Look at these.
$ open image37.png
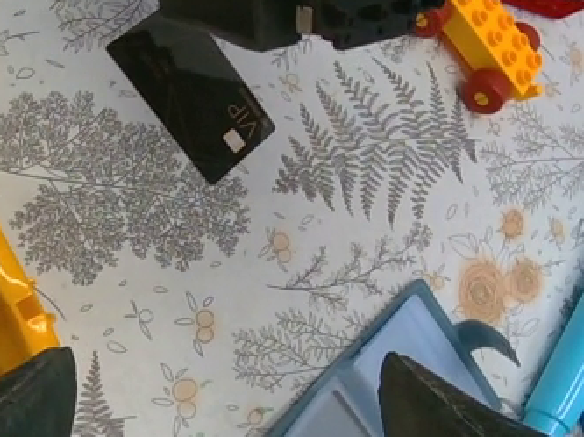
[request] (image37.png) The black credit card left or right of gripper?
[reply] left
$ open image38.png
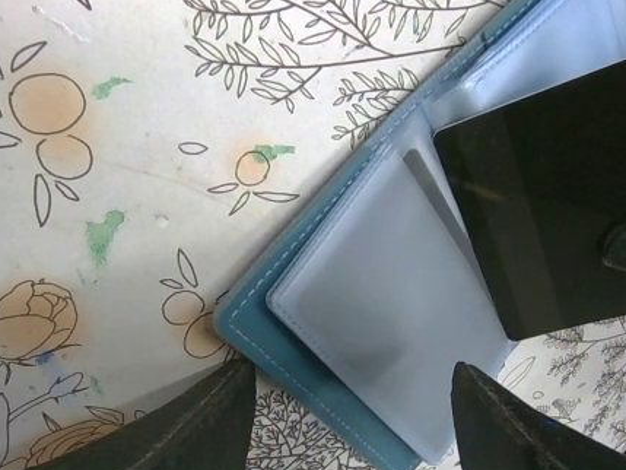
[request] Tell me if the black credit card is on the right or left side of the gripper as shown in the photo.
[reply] right
